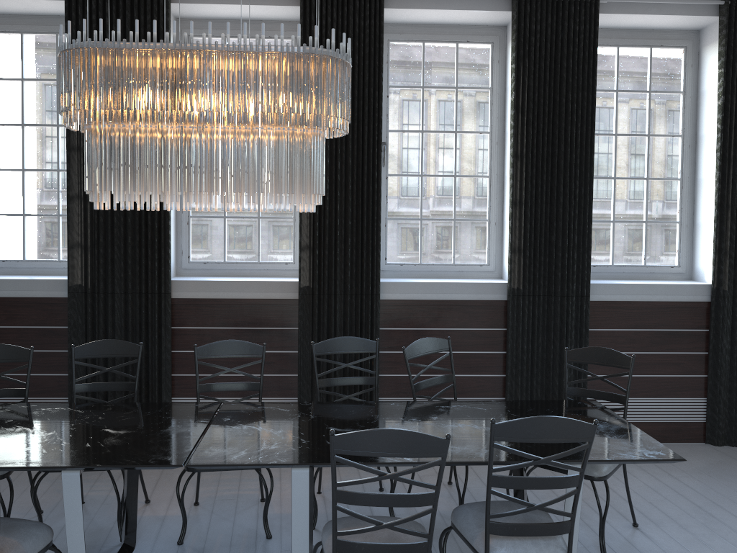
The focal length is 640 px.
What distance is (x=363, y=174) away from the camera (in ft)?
15.1

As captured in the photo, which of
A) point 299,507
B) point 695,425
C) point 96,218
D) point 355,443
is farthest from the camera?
point 695,425

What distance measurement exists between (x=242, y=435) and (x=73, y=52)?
69.5 inches

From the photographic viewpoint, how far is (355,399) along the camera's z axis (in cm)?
382

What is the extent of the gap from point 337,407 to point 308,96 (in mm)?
1561

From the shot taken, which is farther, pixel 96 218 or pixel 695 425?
pixel 695 425

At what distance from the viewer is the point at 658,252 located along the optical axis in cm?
514

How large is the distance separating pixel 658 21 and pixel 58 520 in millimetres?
5230

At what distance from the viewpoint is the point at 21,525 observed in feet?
8.01

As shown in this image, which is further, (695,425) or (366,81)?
(695,425)

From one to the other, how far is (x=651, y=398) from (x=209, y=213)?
3670 mm

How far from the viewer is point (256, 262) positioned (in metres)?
4.99

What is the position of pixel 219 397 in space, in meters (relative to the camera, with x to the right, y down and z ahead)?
(-1.10, 1.07, 4.69)

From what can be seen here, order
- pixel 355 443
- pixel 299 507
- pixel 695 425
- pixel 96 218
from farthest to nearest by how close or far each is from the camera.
1. pixel 695 425
2. pixel 96 218
3. pixel 299 507
4. pixel 355 443

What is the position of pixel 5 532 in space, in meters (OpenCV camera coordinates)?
(-1.36, 1.05, 2.38)

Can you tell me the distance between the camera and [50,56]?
4.89m

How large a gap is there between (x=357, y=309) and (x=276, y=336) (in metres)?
0.63

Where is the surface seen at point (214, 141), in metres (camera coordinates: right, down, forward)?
(-0.72, -0.51, 2.98)

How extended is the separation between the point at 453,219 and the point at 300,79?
2.62 meters

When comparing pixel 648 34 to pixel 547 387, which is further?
pixel 648 34

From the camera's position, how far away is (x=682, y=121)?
5.08 m

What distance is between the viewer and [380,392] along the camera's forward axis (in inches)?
186

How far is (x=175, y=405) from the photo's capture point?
326 centimetres
